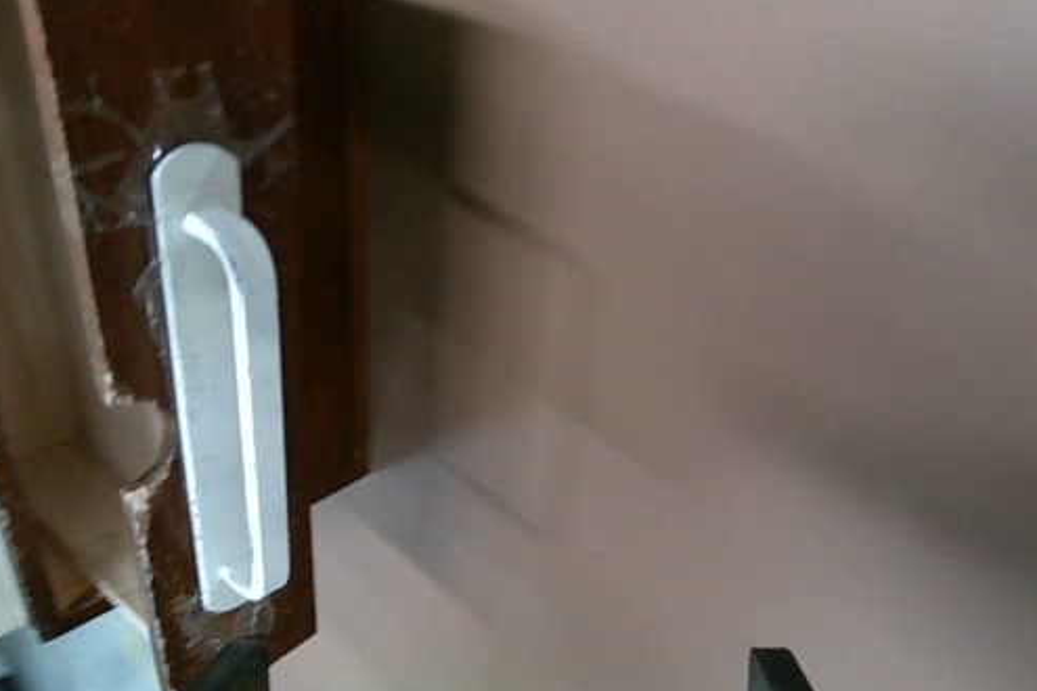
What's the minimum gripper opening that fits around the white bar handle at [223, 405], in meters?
0.04 m
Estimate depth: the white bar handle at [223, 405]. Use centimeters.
30 cm
